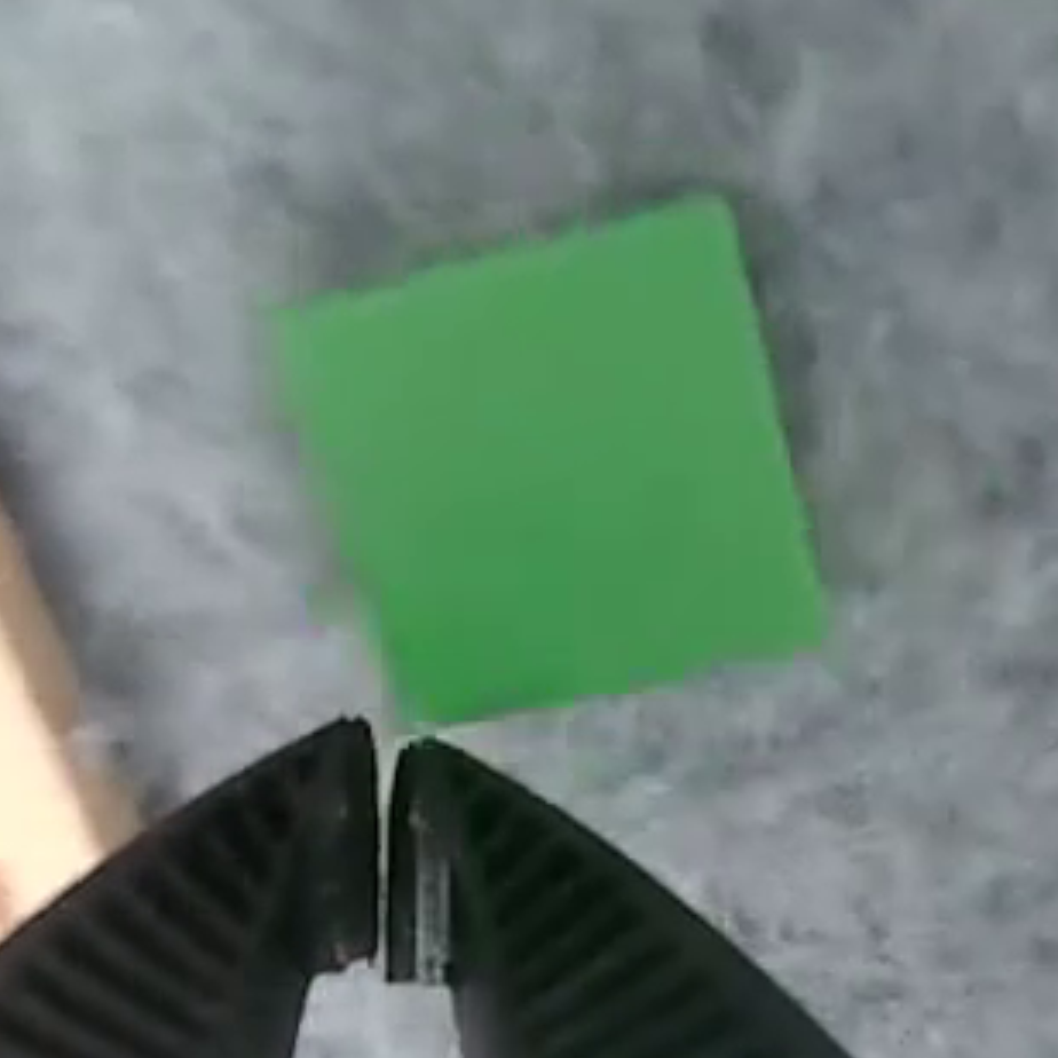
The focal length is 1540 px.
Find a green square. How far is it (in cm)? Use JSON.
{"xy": [554, 462], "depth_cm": 11.8}
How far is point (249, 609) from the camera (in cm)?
13.5
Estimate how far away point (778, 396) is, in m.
0.12
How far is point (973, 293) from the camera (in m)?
0.12
